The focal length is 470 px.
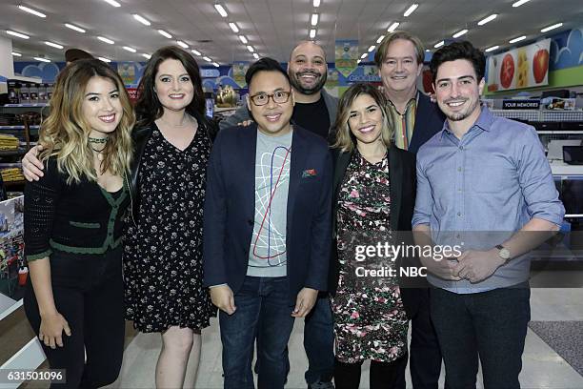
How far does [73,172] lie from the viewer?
1.85 m

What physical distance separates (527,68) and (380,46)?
56.8 ft

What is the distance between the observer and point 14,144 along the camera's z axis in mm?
4984

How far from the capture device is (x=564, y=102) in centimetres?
638

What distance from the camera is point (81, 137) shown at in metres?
1.92

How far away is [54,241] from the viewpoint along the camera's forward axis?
1942mm

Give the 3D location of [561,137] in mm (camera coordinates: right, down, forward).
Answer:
(3350, -703, 5887)

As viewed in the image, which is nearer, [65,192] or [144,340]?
[65,192]

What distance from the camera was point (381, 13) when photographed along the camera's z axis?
12.9m

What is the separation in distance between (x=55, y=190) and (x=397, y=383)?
5.94ft

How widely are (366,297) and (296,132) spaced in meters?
0.79

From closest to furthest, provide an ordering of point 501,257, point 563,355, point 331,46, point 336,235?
point 501,257
point 336,235
point 563,355
point 331,46

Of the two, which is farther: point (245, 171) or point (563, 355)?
point (563, 355)

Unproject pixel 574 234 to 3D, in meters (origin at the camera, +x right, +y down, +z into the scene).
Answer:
(3.50, 0.49, 5.86)

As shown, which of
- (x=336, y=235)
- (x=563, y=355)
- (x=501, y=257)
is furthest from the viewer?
(x=563, y=355)

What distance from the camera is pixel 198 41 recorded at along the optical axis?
17.0 m

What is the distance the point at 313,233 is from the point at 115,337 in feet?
3.41

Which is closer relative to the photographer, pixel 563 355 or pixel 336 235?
pixel 336 235

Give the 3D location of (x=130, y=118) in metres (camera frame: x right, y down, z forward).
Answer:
(-0.71, -0.33, 2.09)

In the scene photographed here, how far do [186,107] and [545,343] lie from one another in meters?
3.03

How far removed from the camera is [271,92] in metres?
1.94

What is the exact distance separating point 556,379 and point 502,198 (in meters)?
1.83

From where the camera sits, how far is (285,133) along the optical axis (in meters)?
2.08
